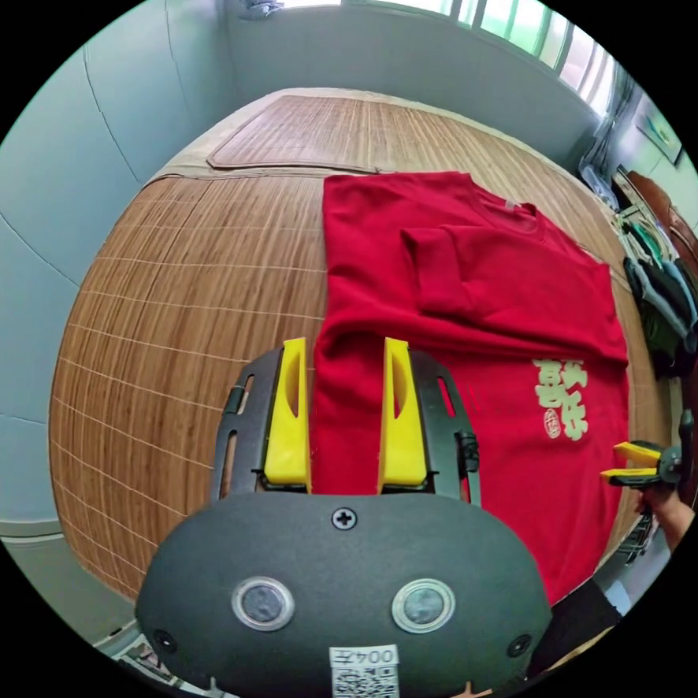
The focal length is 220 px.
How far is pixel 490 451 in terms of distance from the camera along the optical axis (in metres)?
0.195

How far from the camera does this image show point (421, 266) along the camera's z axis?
0.753 feet

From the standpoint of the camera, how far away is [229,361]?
0.694 ft

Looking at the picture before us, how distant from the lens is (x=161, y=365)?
7.91 inches

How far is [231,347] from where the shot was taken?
0.216m

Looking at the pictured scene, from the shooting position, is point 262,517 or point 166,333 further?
point 166,333

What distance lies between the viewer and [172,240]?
0.243 metres

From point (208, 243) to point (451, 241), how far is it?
31.8 centimetres

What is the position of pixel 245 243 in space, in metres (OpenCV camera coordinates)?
(-0.136, -0.138, 0.253)

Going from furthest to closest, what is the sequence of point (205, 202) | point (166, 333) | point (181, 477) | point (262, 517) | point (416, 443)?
point (205, 202)
point (166, 333)
point (181, 477)
point (416, 443)
point (262, 517)

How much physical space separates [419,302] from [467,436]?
17.2 centimetres

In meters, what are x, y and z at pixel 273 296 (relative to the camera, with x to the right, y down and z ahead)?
(-0.084, -0.058, 0.235)

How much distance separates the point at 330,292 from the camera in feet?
0.717

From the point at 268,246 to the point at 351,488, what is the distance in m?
0.287

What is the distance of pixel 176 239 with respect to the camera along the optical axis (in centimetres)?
24.5

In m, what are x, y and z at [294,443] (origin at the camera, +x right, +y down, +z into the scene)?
(-0.018, 0.032, 0.070)

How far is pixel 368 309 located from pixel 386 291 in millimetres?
37

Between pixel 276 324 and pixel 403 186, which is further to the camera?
pixel 403 186

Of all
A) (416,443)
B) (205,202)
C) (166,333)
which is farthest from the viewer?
(205,202)

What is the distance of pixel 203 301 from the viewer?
0.227m

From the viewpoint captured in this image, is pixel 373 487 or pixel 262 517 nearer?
pixel 262 517

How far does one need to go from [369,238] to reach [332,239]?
46 mm

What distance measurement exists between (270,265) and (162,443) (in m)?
0.242
